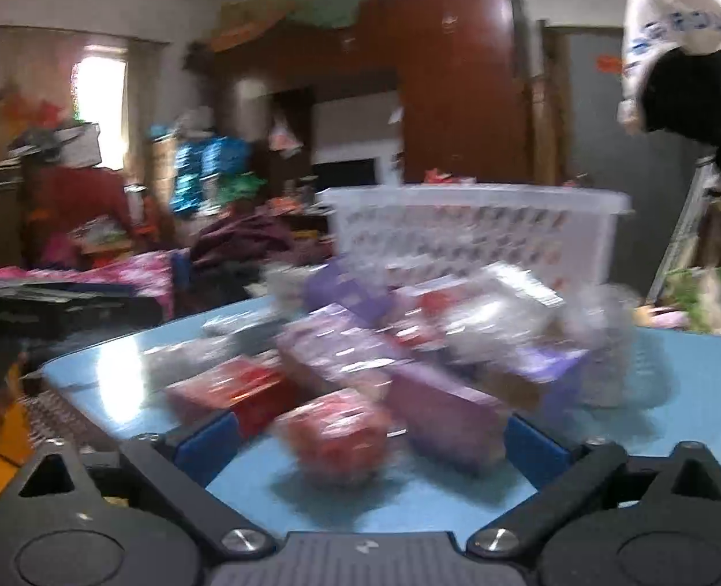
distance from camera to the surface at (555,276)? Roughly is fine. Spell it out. Thirty-one centimetres.
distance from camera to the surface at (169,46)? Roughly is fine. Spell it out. Three hundred forty-nine centimetres.
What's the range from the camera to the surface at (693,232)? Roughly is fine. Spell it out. One hundred forty-four centimetres.
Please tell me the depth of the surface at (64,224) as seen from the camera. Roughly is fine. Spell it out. Two hundred fifty-four centimetres.
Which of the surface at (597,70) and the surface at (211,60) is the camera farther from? The surface at (211,60).
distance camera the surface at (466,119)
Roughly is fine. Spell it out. Two hundred forty-six centimetres.
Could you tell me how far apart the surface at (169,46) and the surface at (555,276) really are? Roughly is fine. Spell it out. Four hundred fifty-two centimetres.
